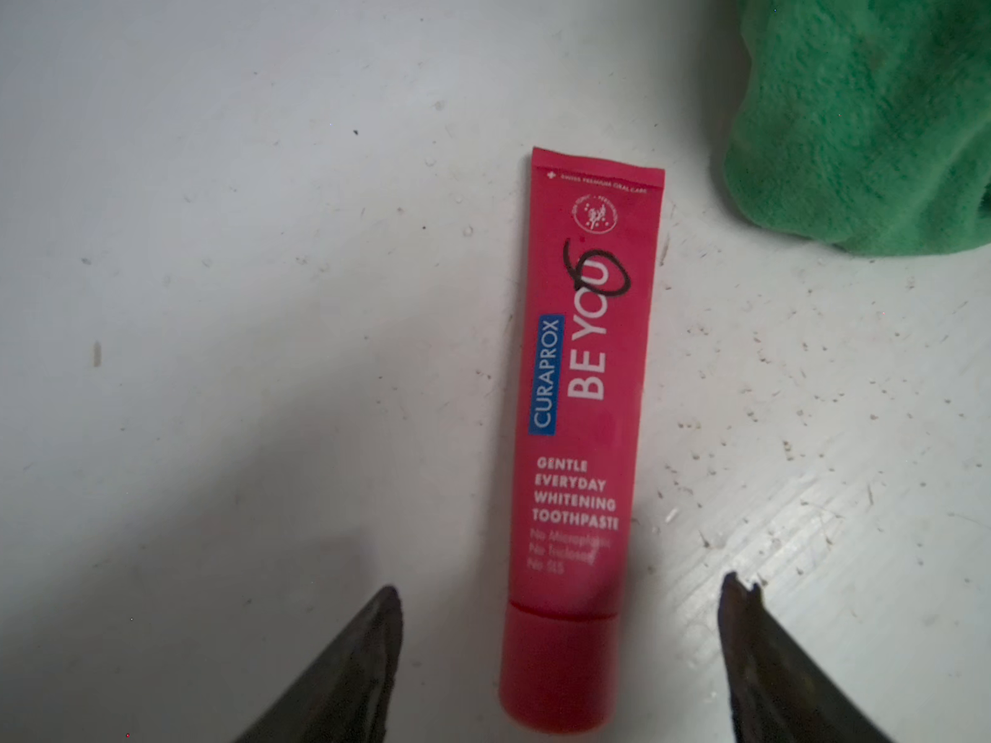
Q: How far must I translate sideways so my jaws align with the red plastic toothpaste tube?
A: right by 7 millimeters
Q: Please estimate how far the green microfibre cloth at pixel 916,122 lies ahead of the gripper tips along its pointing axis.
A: 49 millimeters
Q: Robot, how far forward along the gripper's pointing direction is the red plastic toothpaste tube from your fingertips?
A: 32 millimeters
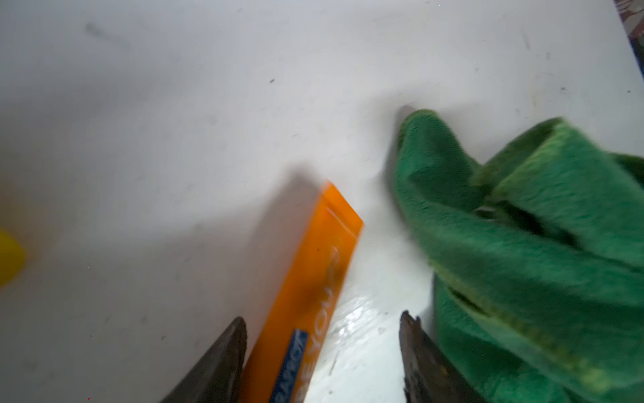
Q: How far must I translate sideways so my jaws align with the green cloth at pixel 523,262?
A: right by 77 millimeters
